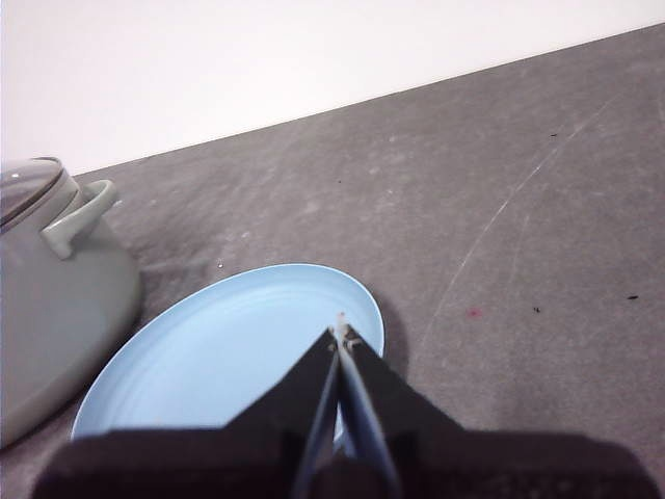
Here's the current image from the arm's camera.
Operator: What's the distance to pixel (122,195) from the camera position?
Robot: 722 mm
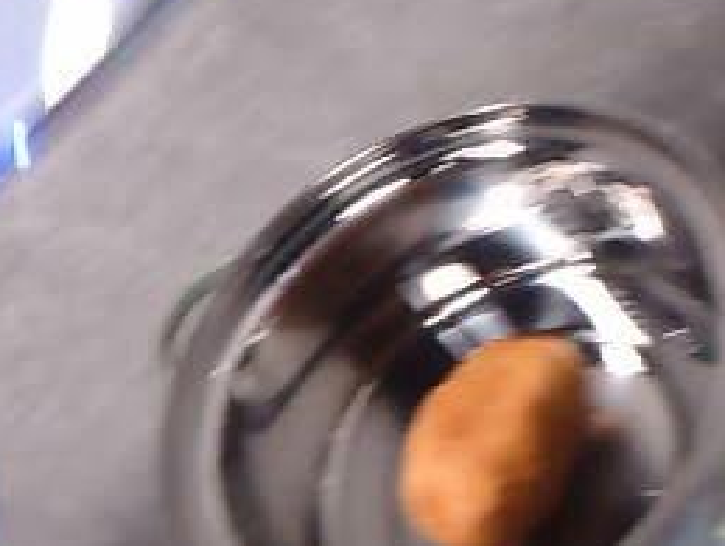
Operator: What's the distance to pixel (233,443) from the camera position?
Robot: 509 mm
